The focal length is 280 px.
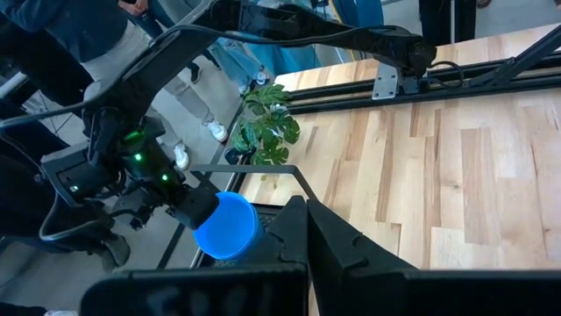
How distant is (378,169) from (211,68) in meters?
3.090

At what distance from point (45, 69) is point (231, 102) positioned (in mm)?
1344

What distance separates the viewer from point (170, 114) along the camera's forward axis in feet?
9.587

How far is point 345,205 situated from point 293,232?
465 millimetres

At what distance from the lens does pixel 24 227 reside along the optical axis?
1.594 metres

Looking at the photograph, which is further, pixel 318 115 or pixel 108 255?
pixel 108 255

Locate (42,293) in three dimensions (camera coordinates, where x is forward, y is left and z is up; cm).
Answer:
(214.3, 183.5, -101.2)

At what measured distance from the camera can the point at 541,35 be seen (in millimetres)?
556

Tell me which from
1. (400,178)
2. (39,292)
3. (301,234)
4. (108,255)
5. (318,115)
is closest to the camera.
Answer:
(301,234)

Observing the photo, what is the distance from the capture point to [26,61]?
1.782 metres

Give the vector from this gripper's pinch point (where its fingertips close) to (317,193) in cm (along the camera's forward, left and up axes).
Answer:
(45.7, -5.9, -4.6)

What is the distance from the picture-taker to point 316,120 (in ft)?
2.280

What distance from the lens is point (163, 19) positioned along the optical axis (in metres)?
2.510

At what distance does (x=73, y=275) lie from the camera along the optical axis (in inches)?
83.29

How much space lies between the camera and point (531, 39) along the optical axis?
1.838 feet

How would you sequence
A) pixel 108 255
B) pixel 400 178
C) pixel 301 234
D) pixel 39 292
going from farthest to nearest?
pixel 39 292
pixel 108 255
pixel 400 178
pixel 301 234

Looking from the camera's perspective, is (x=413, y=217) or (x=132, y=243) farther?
(x=132, y=243)

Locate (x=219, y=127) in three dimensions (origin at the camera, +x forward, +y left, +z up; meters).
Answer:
(2.316, 0.518, 0.269)

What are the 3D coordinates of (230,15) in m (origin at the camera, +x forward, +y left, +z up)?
(0.360, 0.068, 0.185)

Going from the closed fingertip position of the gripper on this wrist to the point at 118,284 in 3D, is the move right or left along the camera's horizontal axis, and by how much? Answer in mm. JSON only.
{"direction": "left", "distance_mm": 31}

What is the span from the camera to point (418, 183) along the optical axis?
19.19 inches

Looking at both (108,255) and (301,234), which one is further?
(108,255)

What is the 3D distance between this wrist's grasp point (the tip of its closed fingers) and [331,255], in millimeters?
41

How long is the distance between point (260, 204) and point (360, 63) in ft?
1.505

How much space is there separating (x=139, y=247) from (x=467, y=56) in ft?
7.026

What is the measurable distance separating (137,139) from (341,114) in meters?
0.454

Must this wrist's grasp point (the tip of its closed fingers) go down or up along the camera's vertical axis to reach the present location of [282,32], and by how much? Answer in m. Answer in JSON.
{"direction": "up", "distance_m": 0.193}
